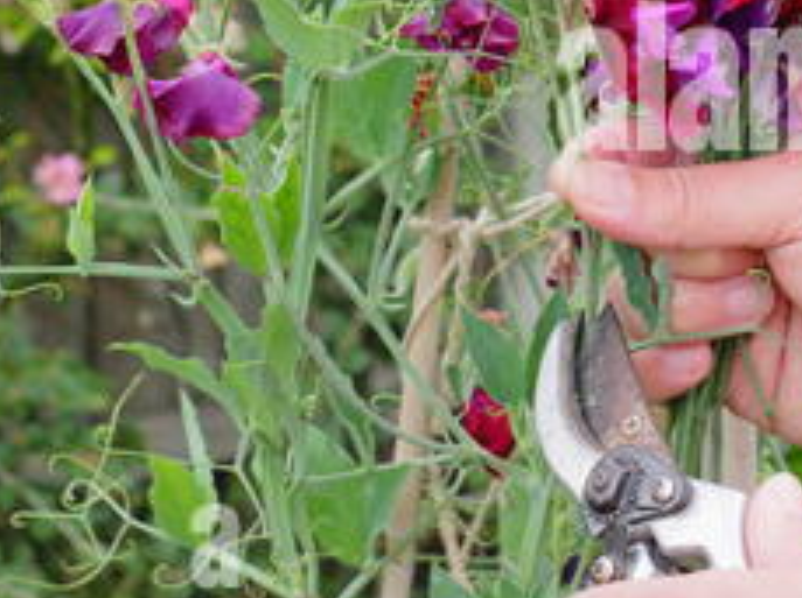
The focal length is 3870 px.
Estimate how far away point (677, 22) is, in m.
1.282
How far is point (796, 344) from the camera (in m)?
1.522
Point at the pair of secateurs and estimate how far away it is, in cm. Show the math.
Position in the image: (628, 463)
Edge pixels: (555, 330), (688, 571)
Size in pixels = sqrt((688 - 555)**2 + (571 - 330)**2) = 275 px
Physical size ~ 9.6 cm
Distance = focal length * physical size / size in pixels = 3870 * 9.6 / 275 = 135.1 cm
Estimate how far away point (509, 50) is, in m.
1.403
